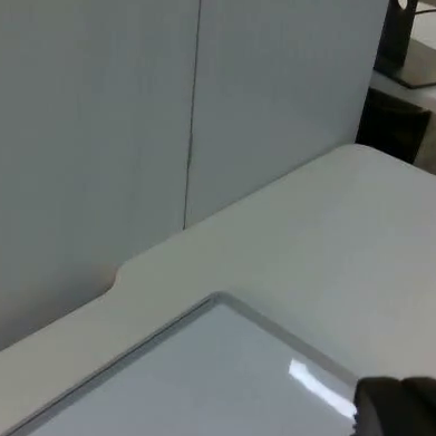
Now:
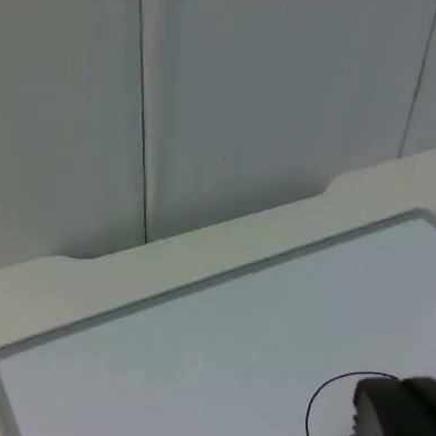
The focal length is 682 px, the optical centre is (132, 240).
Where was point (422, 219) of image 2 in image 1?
[223, 304]
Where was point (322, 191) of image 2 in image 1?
[110, 286]
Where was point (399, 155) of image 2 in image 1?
[184, 224]
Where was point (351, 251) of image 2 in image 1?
[154, 365]
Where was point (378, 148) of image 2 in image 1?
[162, 223]
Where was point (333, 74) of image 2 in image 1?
[98, 156]
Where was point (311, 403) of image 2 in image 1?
out of view
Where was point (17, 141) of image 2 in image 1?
out of view
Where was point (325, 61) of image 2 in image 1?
[84, 145]
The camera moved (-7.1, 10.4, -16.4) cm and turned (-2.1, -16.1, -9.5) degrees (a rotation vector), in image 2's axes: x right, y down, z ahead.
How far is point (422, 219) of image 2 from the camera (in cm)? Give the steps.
Match in image 1: (223, 304)
Lens distortion: small
With the camera's turn undone = (223, 304) rotated by (2.1, 16.1, 9.5) degrees = (419, 315)
Parallax in y = 315 - 219 = 96 px
Pixels from centre = 315 - 240 = 75 px
Depth = (focal length × move down - pixels from centre × move ahead) / parallax = (682 × 10.4 - 75 × (-16.4)) / 96 = (7092.8 - (-1230)) / 96 = 8322.8 / 96 = 86.7 cm
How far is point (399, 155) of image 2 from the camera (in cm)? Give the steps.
Match in image 1: (184, 224)
Lens distortion: small
With the camera's turn undone = (184, 224) rotated by (2.1, 16.1, 9.5) degrees = (390, 223)
Parallax in y = 223 - 155 = 68 px
Pixels from centre = 223 - 240 = -17 px
Depth = (focal length × move down - pixels from centre × move ahead) / parallax = (682 × 10.4 - (-17) × (-16.4)) / 68 = (7092.8 - 278.8) / 68 = 6814 / 68 = 100.2 cm
